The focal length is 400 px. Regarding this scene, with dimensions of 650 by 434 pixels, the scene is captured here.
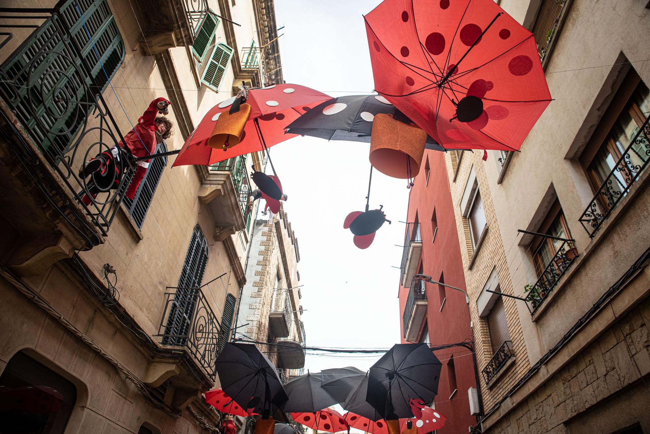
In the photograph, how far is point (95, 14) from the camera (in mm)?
6039

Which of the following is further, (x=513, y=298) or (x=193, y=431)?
(x=193, y=431)

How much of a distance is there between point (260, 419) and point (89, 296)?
238 inches

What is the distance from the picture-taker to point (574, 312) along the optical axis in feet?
21.0

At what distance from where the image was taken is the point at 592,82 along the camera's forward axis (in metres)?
6.01

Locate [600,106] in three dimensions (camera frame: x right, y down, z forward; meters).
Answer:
(4.06, -1.62, 5.96)

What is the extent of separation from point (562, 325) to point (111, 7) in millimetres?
8991

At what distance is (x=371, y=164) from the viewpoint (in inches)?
200

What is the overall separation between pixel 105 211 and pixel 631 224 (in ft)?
24.1

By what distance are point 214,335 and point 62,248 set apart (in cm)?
705

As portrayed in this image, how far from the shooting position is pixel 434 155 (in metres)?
18.5

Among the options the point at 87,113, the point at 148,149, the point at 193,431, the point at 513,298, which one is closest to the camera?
the point at 87,113

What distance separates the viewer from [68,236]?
453 cm

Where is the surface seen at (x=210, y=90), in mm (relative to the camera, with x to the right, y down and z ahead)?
(-3061, -3369, 10812)

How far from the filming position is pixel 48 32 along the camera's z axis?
16.8 feet

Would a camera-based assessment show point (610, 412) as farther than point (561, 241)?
No

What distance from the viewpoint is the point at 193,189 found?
33.0 ft

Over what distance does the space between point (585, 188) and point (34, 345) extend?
26.5ft

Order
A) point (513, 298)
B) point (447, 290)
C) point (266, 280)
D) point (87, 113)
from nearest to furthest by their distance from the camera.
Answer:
point (87, 113)
point (513, 298)
point (447, 290)
point (266, 280)

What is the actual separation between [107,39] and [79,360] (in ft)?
15.9

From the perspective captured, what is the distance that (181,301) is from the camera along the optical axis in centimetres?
943

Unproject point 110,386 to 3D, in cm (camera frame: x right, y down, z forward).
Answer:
(-351, 276, 661)

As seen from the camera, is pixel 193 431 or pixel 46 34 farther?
pixel 193 431
